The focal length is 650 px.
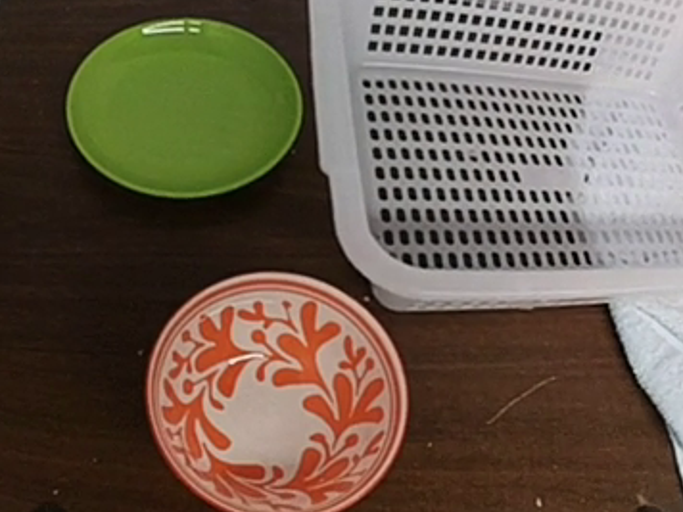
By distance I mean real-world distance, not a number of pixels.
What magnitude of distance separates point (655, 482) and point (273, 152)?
0.313m

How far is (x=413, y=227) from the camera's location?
0.394 m

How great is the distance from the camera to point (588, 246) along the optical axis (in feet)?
1.343

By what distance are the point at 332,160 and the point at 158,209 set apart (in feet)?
0.443

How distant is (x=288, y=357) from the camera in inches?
12.70

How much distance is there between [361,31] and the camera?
0.430 m

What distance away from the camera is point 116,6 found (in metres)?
0.444

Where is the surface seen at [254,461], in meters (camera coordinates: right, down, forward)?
(-0.041, 0.098, 0.297)

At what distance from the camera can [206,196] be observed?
38.0cm

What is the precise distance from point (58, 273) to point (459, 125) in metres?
0.281

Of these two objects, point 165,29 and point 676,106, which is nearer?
point 165,29

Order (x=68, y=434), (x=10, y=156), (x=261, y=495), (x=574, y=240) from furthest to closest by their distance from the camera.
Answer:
(x=574, y=240), (x=10, y=156), (x=68, y=434), (x=261, y=495)

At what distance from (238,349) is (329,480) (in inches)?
3.10

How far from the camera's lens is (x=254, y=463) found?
0.970 ft

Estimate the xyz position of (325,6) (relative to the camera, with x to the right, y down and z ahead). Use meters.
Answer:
(-0.009, -0.135, 0.333)

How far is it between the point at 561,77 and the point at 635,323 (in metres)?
0.212

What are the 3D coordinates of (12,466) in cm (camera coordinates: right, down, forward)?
(-16.3, 10.7, 28.3)

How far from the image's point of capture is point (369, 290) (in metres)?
0.370

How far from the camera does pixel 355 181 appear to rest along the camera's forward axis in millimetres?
283

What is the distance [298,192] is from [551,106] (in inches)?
8.48

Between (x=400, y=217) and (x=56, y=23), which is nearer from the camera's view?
(x=400, y=217)

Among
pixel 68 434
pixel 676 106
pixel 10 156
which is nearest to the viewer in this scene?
pixel 68 434
